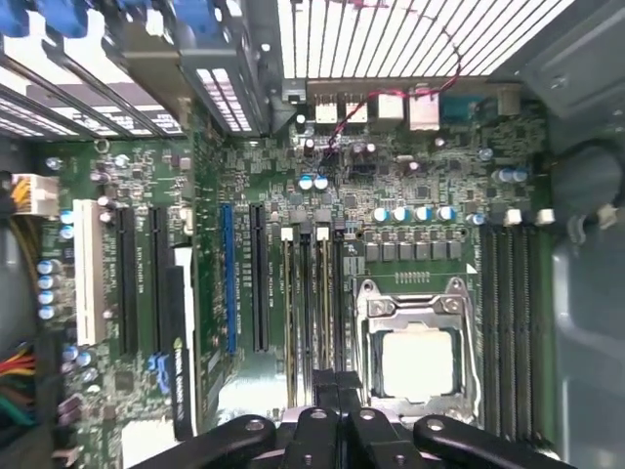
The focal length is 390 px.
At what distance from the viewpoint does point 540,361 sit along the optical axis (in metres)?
0.244

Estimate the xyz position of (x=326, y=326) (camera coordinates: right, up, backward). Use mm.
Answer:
(9, -55, -241)

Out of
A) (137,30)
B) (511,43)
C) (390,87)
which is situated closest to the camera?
(137,30)

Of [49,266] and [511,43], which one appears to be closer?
[511,43]

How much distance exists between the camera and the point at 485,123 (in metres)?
0.240

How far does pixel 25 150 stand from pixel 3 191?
0.040 meters

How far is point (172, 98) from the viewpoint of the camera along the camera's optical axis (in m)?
0.172

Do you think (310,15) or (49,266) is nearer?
(310,15)

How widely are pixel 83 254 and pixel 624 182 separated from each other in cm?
29.6

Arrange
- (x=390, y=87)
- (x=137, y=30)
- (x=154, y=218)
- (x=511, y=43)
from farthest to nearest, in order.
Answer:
(x=154, y=218)
(x=390, y=87)
(x=511, y=43)
(x=137, y=30)

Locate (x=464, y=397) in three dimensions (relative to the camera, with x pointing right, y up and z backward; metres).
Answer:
(0.095, -0.099, -0.240)

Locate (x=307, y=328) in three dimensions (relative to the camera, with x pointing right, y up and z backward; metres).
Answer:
(-0.003, -0.056, -0.241)

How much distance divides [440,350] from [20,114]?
265 mm

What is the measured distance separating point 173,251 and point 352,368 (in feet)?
0.432

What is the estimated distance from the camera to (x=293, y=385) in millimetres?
241

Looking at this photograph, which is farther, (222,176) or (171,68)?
(222,176)

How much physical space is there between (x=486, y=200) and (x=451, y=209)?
2.7 centimetres

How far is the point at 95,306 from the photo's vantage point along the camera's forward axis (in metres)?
0.226

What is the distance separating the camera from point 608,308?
20.8cm

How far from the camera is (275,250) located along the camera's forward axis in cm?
24.1

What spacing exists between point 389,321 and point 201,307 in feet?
0.387

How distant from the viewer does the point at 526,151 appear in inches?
9.72

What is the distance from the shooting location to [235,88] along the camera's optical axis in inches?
6.47
